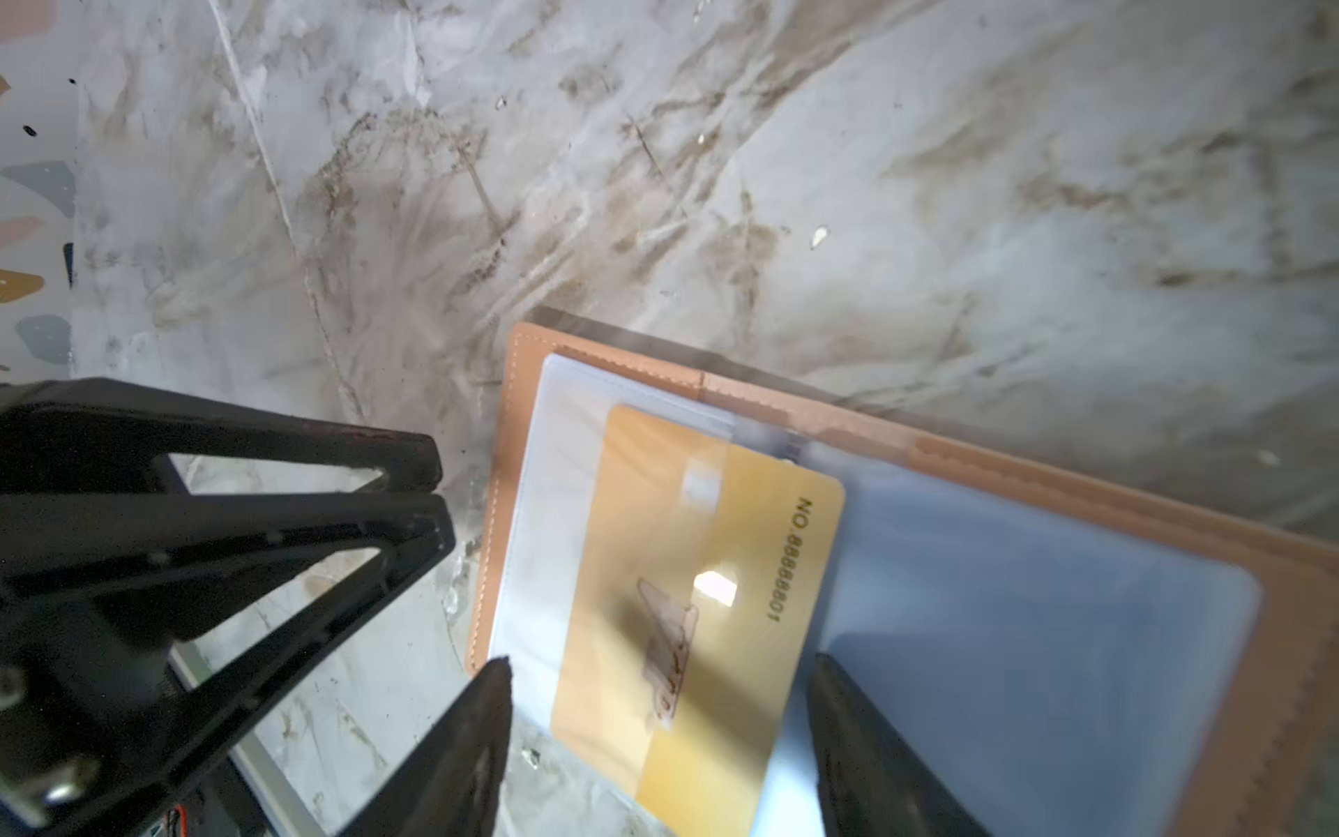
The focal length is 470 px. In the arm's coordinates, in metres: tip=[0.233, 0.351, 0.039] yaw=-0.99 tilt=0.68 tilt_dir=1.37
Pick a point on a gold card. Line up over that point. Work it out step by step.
Gold card: at (696, 552)
Spot straight below the gripper: (685, 661)
Offset right in the picture: about 0.002 m
Offset up in the picture: about 0.024 m
Picture right, in the arm's axes = (cos(yaw), sin(yaw)) = (cos(-0.99), sin(-0.99)) = (0.549, -0.836)
Picture up, in the arm's axes = (-sin(yaw), cos(yaw)) = (0.836, 0.549)
Move = offset right * picture right + offset up * picture up = 0.002 * (0.549, -0.836) + 0.024 * (0.836, 0.549) = (0.021, 0.012) m
New position = tip + move = (0.233, 0.351) + (0.021, 0.012) = (0.254, 0.363) m
Length of the move = sqrt(0.021^2 + 0.012^2) = 0.024 m
Already lined up (within 0.02 m)? 0.024 >= 0.02, so no
